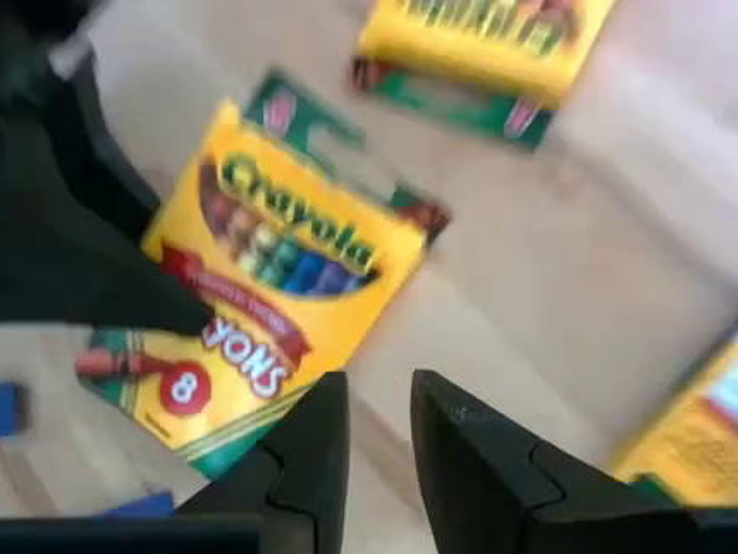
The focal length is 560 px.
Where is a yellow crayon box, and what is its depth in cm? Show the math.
Location: (295, 250)
Edge pixels: (142, 424), (358, 133)
Size in pixels = √((358 − 142)² + (424 − 133)²) = 362 px
Physical size ≈ 12.3 cm
Distance from the camera = focal length × physical size ÷ size in pixels = 560 × 12.3 ÷ 362 = 19.0 cm
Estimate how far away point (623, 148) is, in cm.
17.0
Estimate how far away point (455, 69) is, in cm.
18.1
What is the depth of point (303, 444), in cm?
7.5
